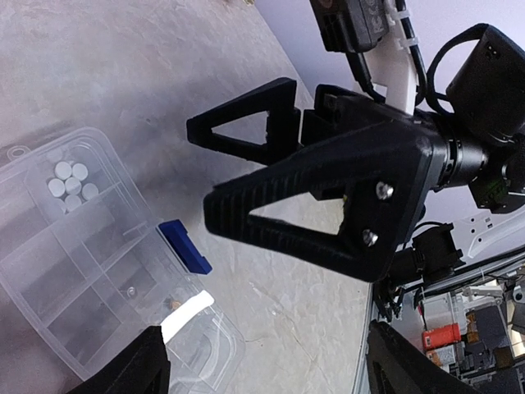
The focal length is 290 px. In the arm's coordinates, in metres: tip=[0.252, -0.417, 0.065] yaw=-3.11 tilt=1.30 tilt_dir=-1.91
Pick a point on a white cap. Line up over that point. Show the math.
White cap: at (55, 185)
Where the gripper would land: (170, 349)
Gap right in the image ≈ -0.077 m
Gap up in the image ≈ 0.052 m
Image right, in the arm's axes = (cos(yaw), sin(yaw)) = (cos(-3.11), sin(-3.11)) = (-1.000, -0.032)
Image up, in the arm's axes = (-sin(yaw), cos(yaw)) = (0.032, -1.000)
Move = gap right · image right + gap up · image up = -0.077 · (-1.000, -0.032) + 0.052 · (0.032, -1.000) = (0.079, -0.050) m
Target = tip + move = (0.252, -0.417) + (0.079, -0.050) = (0.331, -0.467) m
Distance to move = √(0.079² + (-0.050)²) = 0.093 m
Lined up before the move (within 0.02 m)? 0.093 ≥ 0.02, so no
